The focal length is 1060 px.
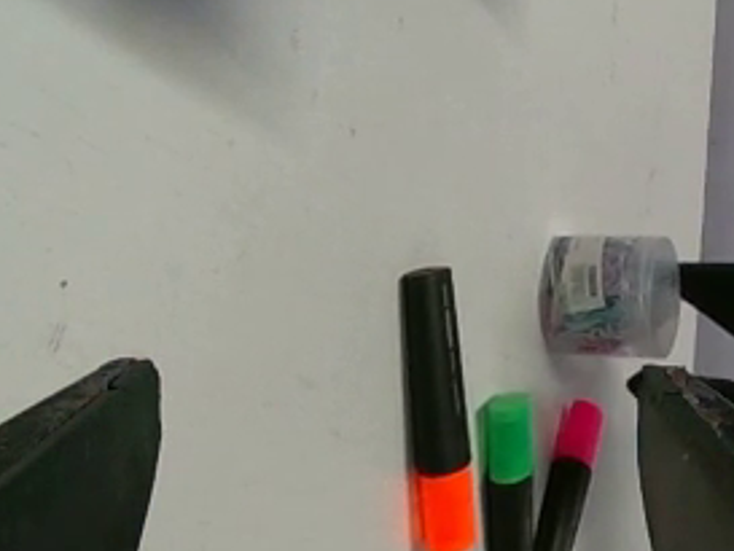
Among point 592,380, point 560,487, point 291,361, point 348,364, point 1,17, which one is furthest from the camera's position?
point 592,380

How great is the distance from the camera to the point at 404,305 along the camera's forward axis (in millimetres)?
377

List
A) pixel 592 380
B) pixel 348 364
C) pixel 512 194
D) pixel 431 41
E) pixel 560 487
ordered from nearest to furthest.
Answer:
pixel 348 364
pixel 431 41
pixel 512 194
pixel 560 487
pixel 592 380

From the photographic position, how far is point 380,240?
0.361 m

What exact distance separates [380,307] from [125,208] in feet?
0.420

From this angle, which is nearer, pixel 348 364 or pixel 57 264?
pixel 57 264

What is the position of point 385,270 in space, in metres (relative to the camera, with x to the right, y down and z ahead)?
(0.007, -0.002, 0.365)

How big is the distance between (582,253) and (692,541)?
1.295ft

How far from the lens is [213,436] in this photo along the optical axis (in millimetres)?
284

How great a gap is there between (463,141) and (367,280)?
0.096 metres

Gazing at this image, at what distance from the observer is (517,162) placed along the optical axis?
0.473 metres

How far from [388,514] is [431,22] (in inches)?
7.11

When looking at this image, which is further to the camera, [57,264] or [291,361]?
[291,361]

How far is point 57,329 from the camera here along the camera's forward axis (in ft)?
0.772

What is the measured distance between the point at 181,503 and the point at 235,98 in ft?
0.356

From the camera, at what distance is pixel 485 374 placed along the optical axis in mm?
442

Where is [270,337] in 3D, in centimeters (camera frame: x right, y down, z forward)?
(-2.7, 1.8, 30.6)

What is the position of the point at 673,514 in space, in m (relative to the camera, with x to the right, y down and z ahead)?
(0.036, 0.028, 0.123)

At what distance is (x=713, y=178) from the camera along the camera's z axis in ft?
2.893

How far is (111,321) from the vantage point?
0.250 meters

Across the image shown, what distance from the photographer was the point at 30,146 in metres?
0.227

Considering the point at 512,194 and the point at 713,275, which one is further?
the point at 713,275

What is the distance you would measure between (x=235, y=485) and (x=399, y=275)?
110 mm
